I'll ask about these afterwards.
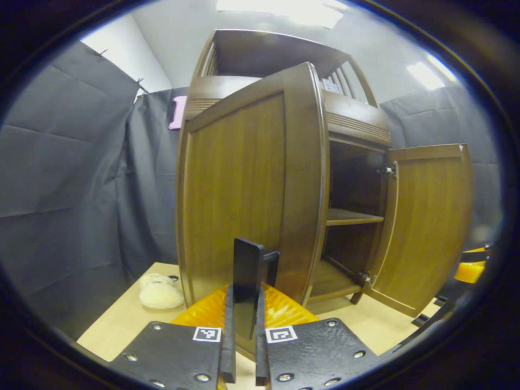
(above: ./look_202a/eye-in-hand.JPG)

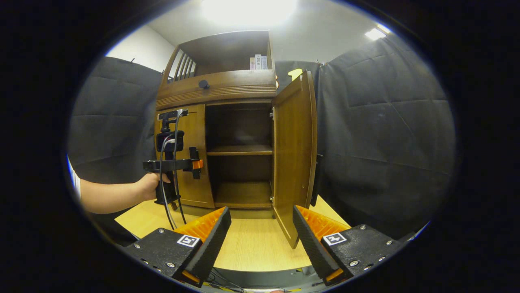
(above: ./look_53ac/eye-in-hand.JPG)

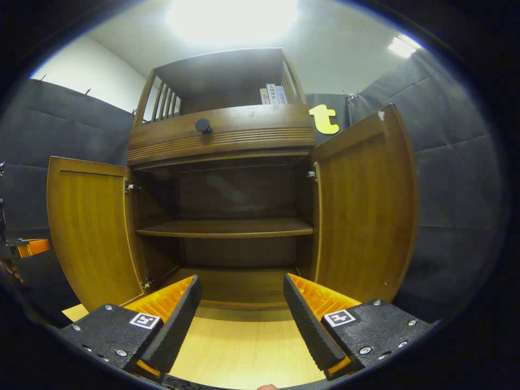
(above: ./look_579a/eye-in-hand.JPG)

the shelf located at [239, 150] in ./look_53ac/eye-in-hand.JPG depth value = 53.1 centimetres
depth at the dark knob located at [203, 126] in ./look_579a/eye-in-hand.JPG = 37.4 centimetres
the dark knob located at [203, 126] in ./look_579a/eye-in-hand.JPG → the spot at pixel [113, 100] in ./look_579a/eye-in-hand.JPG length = 116.8 centimetres
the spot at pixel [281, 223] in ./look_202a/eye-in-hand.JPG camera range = 12.0 centimetres
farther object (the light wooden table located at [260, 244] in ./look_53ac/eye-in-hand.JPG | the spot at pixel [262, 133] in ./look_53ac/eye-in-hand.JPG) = the spot at pixel [262, 133] in ./look_53ac/eye-in-hand.JPG
